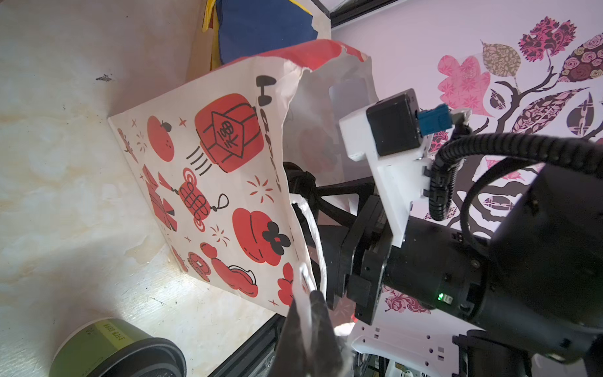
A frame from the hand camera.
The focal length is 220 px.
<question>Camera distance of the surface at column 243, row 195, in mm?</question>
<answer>The surface at column 243, row 195 sits about 174 millimetres away.</answer>
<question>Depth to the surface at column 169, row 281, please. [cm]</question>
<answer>Close to 31.0 centimetres.</answer>
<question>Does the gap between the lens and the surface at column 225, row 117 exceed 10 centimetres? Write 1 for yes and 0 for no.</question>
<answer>1</answer>
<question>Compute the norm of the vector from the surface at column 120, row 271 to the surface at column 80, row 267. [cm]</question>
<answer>3.6 centimetres</answer>
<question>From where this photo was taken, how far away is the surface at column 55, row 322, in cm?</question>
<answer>It's 22.7 centimetres away.</answer>
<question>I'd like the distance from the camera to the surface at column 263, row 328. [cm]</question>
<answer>The surface at column 263, row 328 sits about 46.3 centimetres away.</answer>
